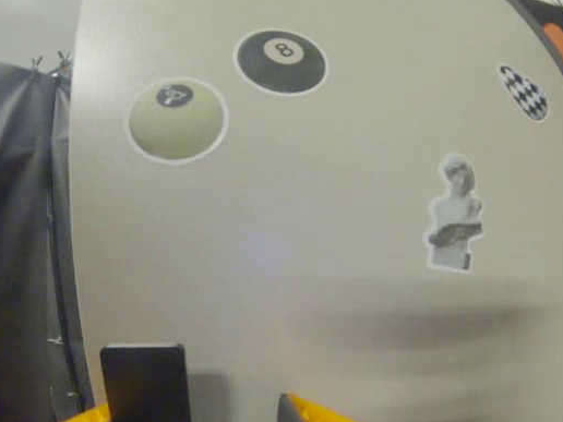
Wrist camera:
1. I'd like the distance from the camera to the surface at x=15, y=228. I need it in millimeters.
736
2. How far does the surface at x=1, y=405 lie from the point of view of this shot (millimeters)?
531
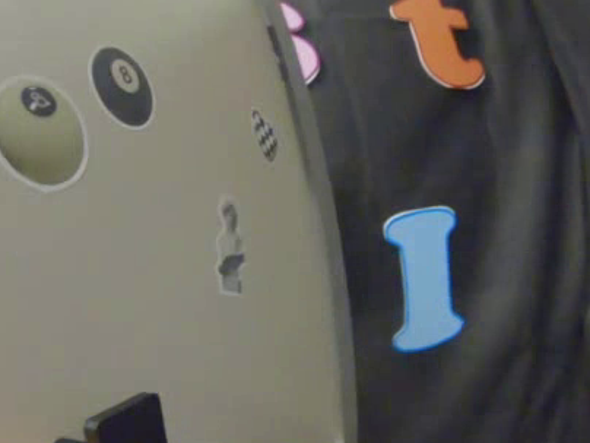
3. I'd like the distance from the camera to the surface at x=377, y=247. I need it in millimeters.
965
4. How far does the surface at x=560, y=233 lie from the point of view of this shot (millimeters)?
1007
